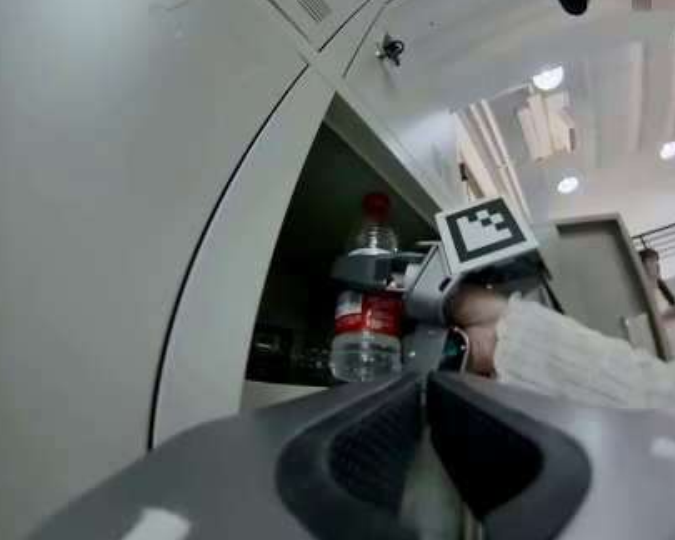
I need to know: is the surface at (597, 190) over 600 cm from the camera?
no
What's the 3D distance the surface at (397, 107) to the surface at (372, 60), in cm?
~6.6 cm
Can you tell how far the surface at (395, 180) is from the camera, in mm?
~252 mm
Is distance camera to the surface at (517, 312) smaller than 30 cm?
yes
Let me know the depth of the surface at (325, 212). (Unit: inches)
~13.5 in
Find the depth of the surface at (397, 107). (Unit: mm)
~264 mm
